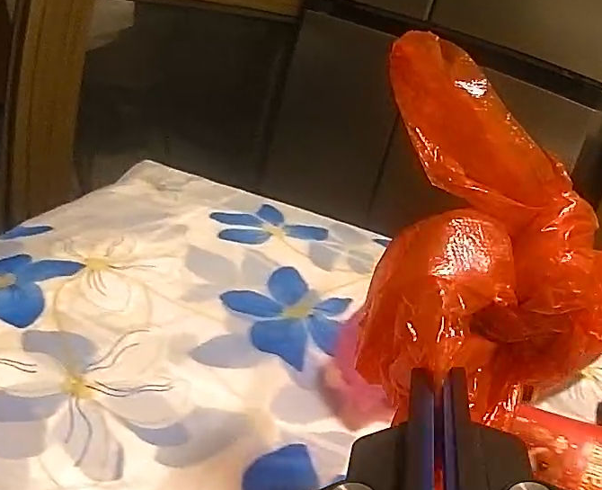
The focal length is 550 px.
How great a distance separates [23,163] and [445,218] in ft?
3.342

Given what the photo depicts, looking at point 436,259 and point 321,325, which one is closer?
point 436,259

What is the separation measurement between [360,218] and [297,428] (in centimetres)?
89.7

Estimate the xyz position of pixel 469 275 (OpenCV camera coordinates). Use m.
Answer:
(0.039, 0.007, 0.126)

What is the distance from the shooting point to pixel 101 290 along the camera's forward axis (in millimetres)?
328

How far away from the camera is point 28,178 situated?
982 mm

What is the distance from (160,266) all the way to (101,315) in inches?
2.93

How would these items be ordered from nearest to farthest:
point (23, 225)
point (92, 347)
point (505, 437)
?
point (505, 437) → point (92, 347) → point (23, 225)

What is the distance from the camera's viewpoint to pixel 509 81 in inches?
33.64

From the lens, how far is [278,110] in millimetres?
1290

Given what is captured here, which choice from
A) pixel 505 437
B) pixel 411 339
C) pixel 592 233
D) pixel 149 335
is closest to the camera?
pixel 505 437

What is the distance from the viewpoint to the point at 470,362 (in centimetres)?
12.6

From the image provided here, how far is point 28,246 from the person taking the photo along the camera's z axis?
1.222 ft

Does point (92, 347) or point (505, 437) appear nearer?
point (505, 437)

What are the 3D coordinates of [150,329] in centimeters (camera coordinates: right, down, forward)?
(-8.8, 4.7, 30.8)

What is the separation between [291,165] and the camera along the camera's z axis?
1.277m

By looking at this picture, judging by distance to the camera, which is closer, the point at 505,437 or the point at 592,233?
the point at 505,437

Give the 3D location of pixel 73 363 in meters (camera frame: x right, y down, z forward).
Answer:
(-0.119, 0.058, 0.264)

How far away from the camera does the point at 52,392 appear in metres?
0.242

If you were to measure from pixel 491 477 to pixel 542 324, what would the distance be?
0.212 ft

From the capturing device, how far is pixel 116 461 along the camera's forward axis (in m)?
0.218

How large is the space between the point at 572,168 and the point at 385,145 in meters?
0.382

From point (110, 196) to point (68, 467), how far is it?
1.045ft
